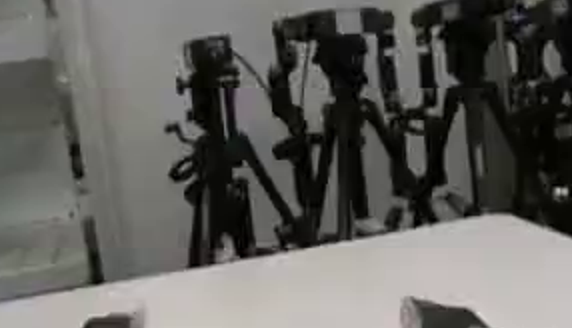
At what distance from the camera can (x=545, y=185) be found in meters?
1.28

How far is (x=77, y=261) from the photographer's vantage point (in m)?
1.06

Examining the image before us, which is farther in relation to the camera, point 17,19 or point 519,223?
point 17,19

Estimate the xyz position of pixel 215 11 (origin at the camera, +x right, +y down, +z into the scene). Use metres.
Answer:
(-0.180, -0.383, 1.674)

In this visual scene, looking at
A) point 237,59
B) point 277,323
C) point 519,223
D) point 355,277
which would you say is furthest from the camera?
point 237,59

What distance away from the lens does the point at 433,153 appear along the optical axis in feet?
4.73

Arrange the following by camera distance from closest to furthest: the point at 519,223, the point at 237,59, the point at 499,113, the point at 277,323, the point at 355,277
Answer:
1. the point at 277,323
2. the point at 355,277
3. the point at 519,223
4. the point at 499,113
5. the point at 237,59

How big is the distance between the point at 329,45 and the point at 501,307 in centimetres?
86.2

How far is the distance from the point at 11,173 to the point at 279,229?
1.921 ft

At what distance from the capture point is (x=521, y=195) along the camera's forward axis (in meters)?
1.29

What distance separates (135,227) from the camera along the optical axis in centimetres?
163.4

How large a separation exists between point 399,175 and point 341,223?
19.1 cm

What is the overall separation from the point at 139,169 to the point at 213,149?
1.717 feet

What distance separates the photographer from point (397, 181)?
1.41 metres

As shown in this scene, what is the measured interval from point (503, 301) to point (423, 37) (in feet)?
3.52

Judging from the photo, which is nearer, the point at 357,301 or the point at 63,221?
the point at 357,301

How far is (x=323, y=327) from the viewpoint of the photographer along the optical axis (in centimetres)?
50.6

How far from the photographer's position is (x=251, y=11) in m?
1.70

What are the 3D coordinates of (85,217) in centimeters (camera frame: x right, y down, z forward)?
(-29.3, 7.7, 95.4)

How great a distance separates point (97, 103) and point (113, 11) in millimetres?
225

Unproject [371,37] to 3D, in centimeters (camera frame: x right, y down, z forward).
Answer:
(17.3, -26.0, 137.8)

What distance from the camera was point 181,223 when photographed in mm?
1663

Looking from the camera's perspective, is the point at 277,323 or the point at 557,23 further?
the point at 557,23
